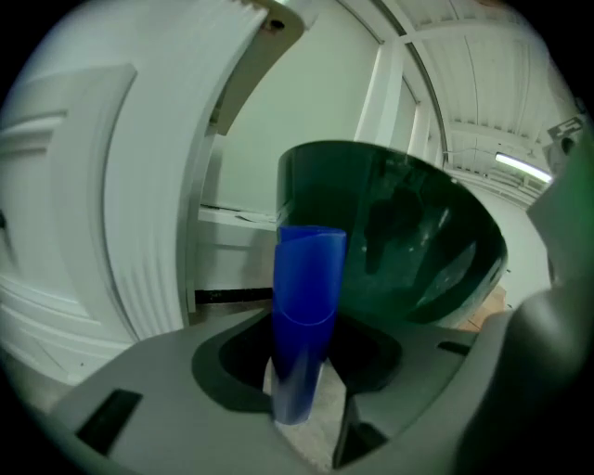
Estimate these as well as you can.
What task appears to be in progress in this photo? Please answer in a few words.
Manipulating a blue object with a gripper.

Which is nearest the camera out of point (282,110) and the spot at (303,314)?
The spot at (303,314).

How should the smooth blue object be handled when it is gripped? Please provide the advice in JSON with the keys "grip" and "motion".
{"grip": "hold it firmly by its sides without squeezing excessively", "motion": "move slowly and steadily to prevent it from slipping"}

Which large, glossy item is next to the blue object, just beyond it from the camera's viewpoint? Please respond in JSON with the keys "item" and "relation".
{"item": "dark green container", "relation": "next to and just beyond the blue object"}

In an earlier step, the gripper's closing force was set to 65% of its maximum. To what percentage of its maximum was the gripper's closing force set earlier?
The gripper's closing force was set to 65% of its maximum.

